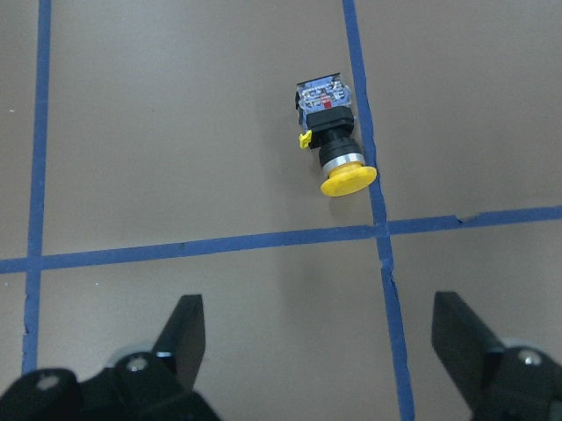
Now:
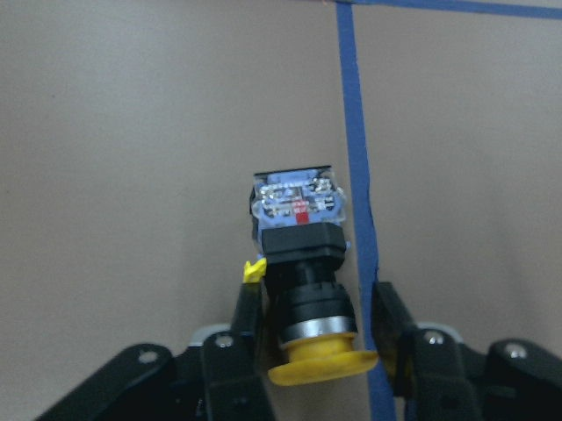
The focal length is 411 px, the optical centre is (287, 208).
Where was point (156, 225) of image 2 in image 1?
[241, 122]
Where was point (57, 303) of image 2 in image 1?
[197, 169]
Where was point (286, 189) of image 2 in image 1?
[316, 90]
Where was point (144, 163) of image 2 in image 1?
[226, 85]
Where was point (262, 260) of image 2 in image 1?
[309, 131]
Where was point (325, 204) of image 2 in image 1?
[339, 96]
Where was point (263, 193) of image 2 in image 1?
[304, 94]
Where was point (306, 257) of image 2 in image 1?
[332, 126]
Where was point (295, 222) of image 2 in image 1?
[324, 108]
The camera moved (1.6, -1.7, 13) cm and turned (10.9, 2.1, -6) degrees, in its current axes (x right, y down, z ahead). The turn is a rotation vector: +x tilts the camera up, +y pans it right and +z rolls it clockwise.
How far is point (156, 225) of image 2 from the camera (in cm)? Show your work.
Match in image 1: (241, 122)
Lens distortion: small
Without the rotation = (241, 122) rotated by (-10.9, -2.1, 6) degrees = (232, 196)
Disparity in x = 232 − 156 = 76 px
Pixels from centre = 232 − 287 = -55 px
Depth = (focal length × move right − pixels from centre × move ahead) / disparity = (411 × 1.6 − (-55) × 13) / 76 = (657.6 − (-715)) / 76 = 1372.6 / 76 = 18.1 cm
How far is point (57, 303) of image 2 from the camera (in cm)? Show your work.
Match in image 1: (197, 169)
Lens distortion: small
Without the rotation = (197, 169) rotated by (-10.9, -2.1, 6) degrees = (182, 237)
Disparity in x = 182 − 57 = 125 px
Pixels from centre = 182 − 287 = -105 px
Depth = (focal length × move right − pixels from centre × move ahead) / disparity = (411 × 1.6 − (-105) × 13) / 125 = (657.6 − (-1365)) / 125 = 2022.6 / 125 = 16.2 cm
